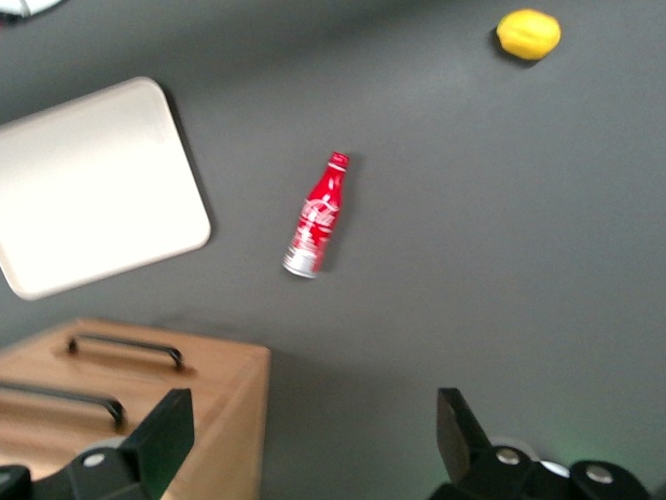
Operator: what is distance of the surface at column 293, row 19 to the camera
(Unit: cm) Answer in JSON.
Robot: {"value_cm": 58.1}
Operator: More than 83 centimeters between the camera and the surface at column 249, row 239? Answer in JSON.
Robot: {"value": false}
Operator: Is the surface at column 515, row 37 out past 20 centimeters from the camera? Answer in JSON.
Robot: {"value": true}
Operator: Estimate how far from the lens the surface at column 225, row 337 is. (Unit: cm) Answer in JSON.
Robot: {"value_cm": 66.7}
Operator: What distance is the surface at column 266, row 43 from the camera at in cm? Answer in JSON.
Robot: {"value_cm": 58.9}
